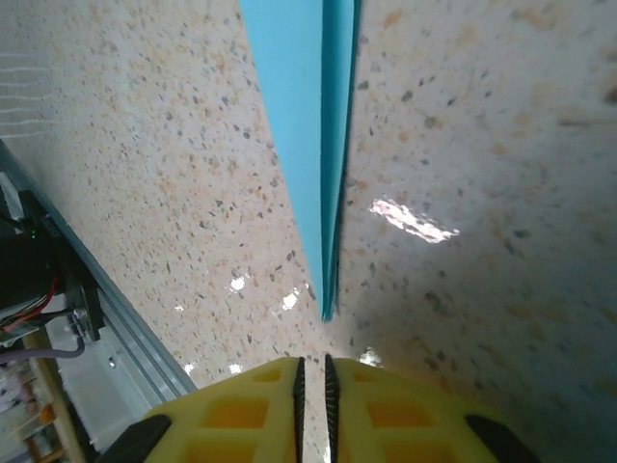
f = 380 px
Work out how much the end effector should move sideways and vertically to point at the plane at pixel [299, 116].
=> Left: 4 mm, up: 58 mm
Work out how far the plane at pixel [299, 116] is from the camera's viewpoint.
=> 87 mm
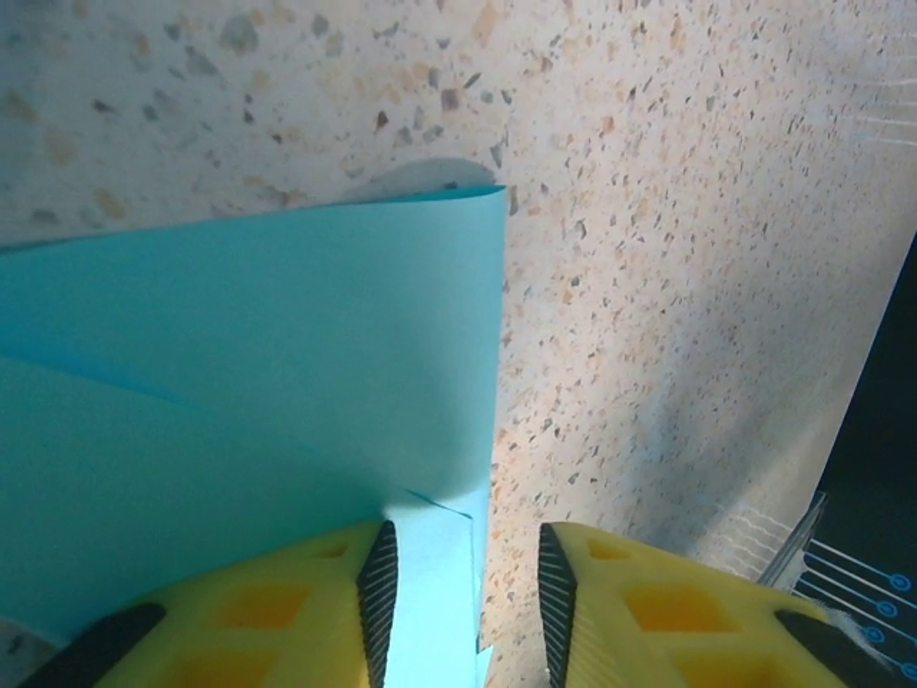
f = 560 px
Work out how much the end effector should move sideways and vertically to point at the plane at pixel [287, 373].
=> Left: 23 mm, up: 38 mm
Work out how far the plane at pixel [287, 373] is from the camera's viewpoint.
=> 70 mm
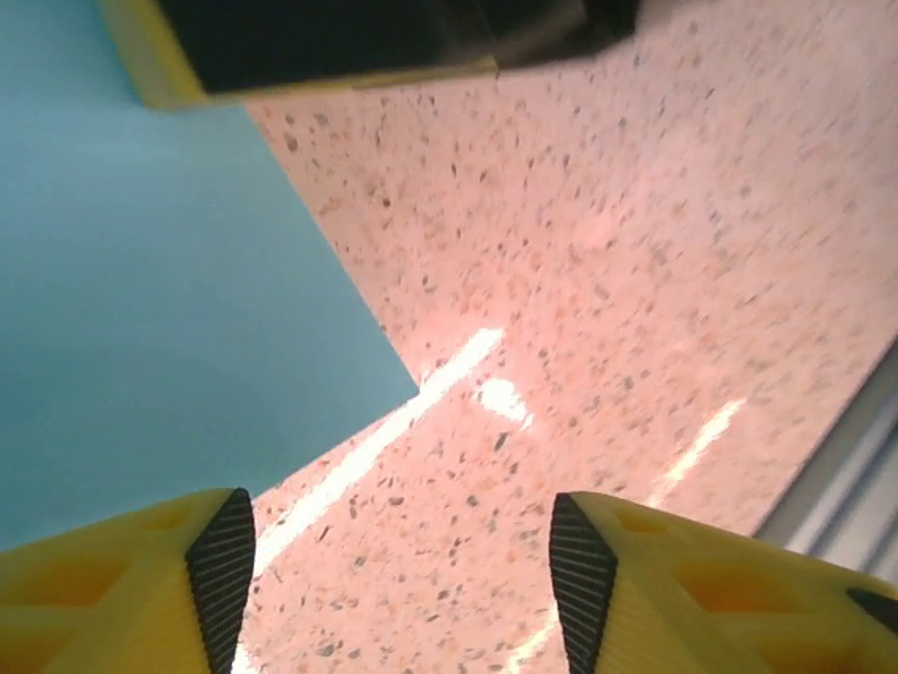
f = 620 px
Work out how much the end effector should move sideways and vertically to point at the paper at pixel [79, 283].
=> Left: 65 mm, up: 20 mm
Work out how far the paper at pixel [79, 283] is from the camera's viewpoint.
=> 122 mm
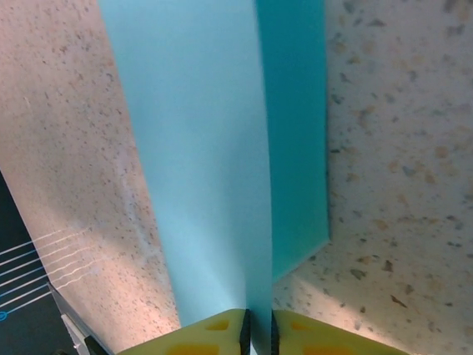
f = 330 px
Work out how much the end effector should move sideways and vertically to point at the paper at pixel [202, 149].
=> Left: 19 mm, up: 39 mm
Work out how far the paper at pixel [202, 149] is from the camera's viewpoint.
=> 111 mm
